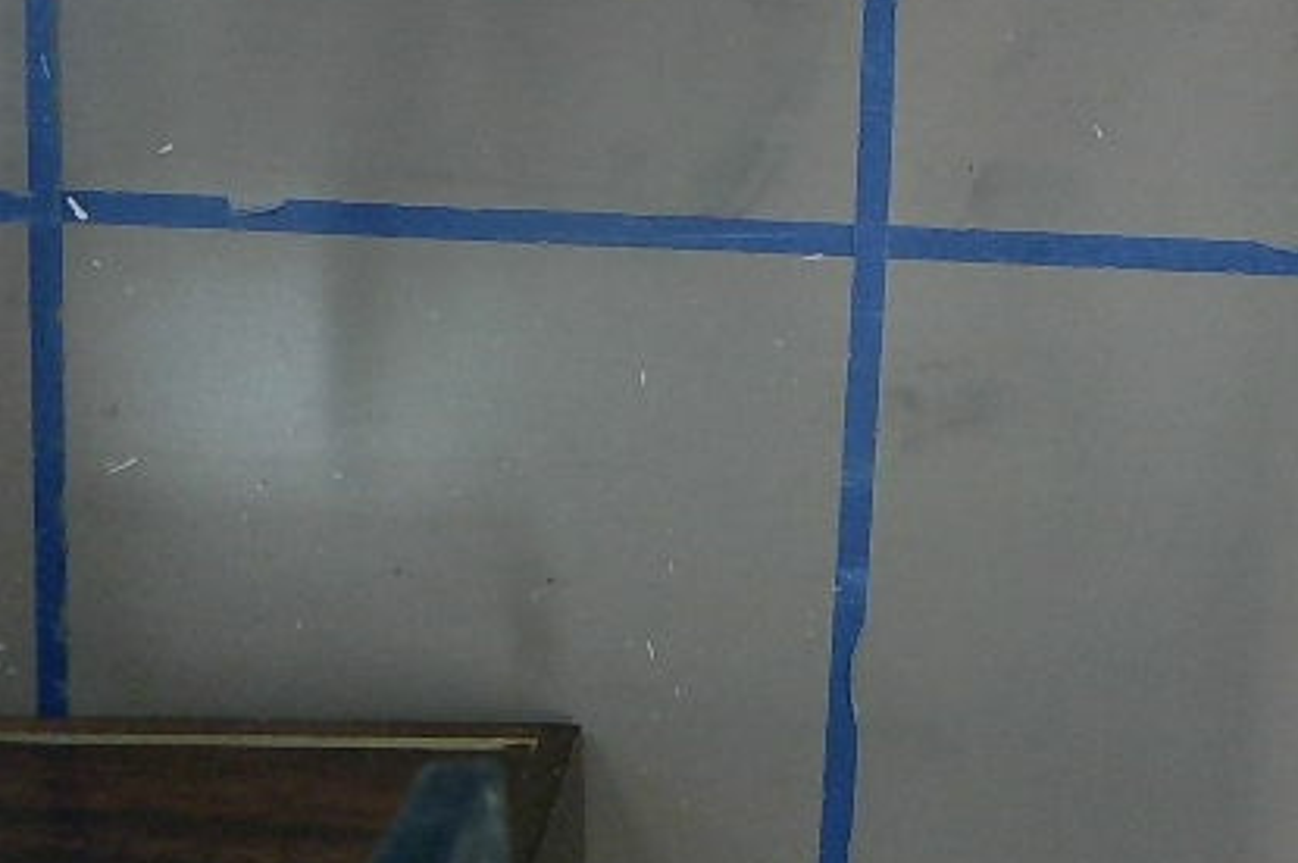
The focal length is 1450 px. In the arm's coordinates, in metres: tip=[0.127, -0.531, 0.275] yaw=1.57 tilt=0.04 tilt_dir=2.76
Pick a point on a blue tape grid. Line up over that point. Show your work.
Blue tape grid: at (883, 245)
Going straight down, the gripper lands at: (864, 390)
Offset right in the image ≈ 0.007 m
Offset up in the image ≈ 0.044 m
Image right, in the arm's axes = (cos(yaw), sin(yaw)) = (cos(1.57), sin(1.57)) = (0.001, 1.000)
Image up, in the arm's axes = (-sin(yaw), cos(yaw)) = (-1.000, 0.001)
Move = offset right × image right + offset up × image up = 0.007 × (0.001, 1.000) + 0.044 × (-1.000, 0.001) = (-0.044, 0.007) m
Target = tip + move = (0.127, -0.531) + (-0.044, 0.007) = (0.083, -0.524) m
Distance to move = √((-0.044)² + 0.007²) = 0.045 m
Lined up before the move (within 0.02 m)? 0.045 ≥ 0.02, so no
